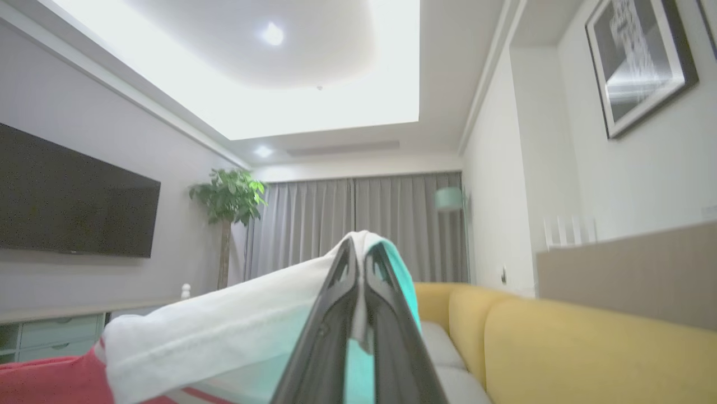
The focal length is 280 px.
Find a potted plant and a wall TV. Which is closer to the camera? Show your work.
Potted plant: at (227, 197), depth ≈ 311.0 cm
Wall TV: at (73, 202), depth ≈ 181.9 cm
Comparison: 181.9 < 311.0
Closer to the camera: wall TV
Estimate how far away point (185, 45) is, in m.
2.034
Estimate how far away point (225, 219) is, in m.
3.235
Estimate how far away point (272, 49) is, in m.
2.050
